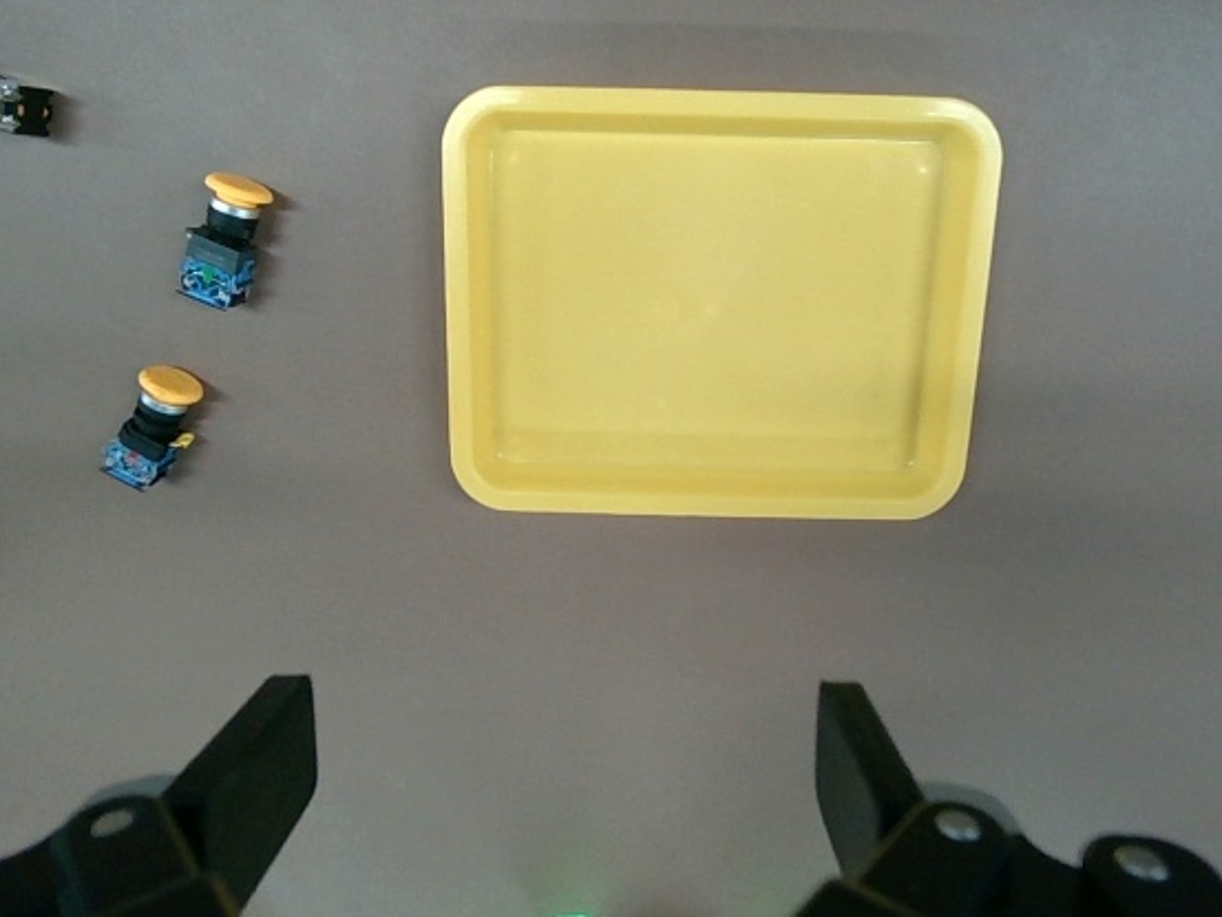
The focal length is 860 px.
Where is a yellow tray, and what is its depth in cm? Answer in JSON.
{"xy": [719, 332], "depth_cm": 55.9}
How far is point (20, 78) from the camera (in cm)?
52.6
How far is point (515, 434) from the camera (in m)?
0.58
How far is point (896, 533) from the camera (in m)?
0.59
